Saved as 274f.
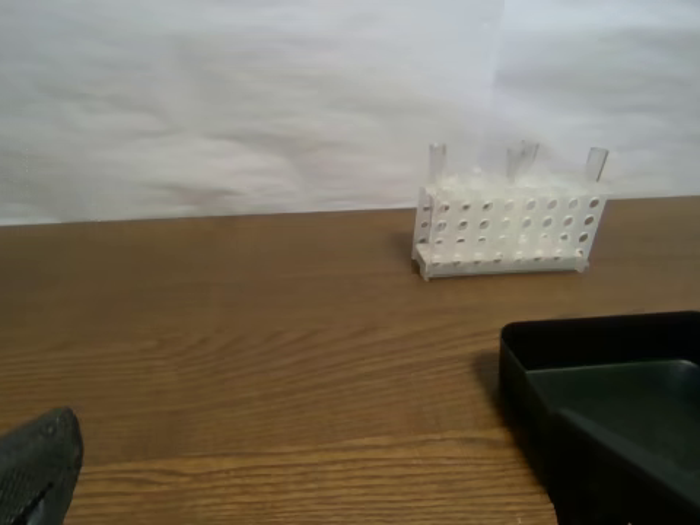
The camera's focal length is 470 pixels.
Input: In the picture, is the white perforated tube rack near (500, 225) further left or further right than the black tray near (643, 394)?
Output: left
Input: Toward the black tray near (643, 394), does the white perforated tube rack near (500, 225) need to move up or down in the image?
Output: down
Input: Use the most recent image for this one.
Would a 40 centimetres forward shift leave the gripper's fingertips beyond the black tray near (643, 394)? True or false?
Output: True.
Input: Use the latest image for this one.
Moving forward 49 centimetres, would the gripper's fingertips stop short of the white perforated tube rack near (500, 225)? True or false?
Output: False.
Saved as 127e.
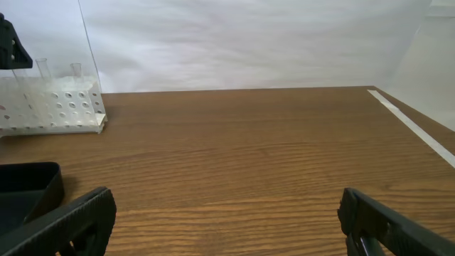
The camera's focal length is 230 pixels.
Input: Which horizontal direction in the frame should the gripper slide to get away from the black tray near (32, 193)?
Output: right
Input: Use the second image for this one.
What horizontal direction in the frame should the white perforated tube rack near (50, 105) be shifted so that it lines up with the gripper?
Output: right
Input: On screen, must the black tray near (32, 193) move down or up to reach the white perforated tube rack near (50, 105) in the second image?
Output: up
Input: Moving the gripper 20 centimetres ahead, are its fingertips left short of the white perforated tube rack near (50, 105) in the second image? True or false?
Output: True.
